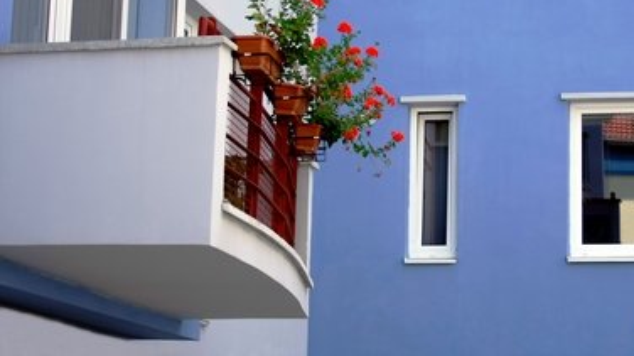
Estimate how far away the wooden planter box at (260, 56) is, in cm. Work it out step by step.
Edges: (258, 34), (258, 79)
True size ≈ 25.8 cm
Size in the image = 79 - 34 = 45 px
Focal length ≈ 1850 px
Depth = focal length * true size / size in the image = 1850 * 25.8 / 45 = 1060.7 cm
